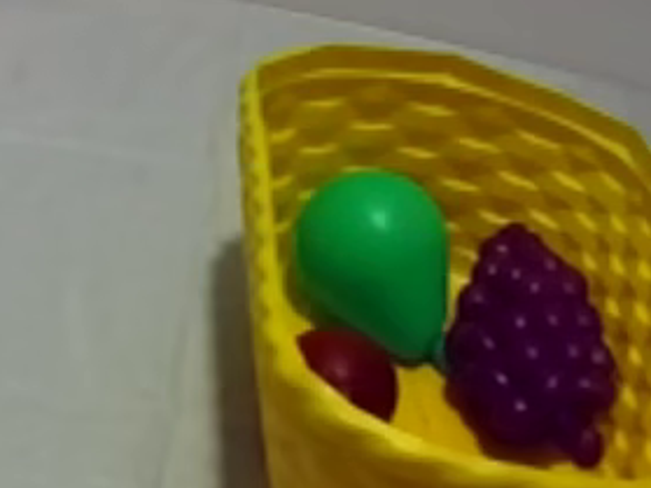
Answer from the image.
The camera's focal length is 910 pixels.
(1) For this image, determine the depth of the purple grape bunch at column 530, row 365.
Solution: 34.0 cm.
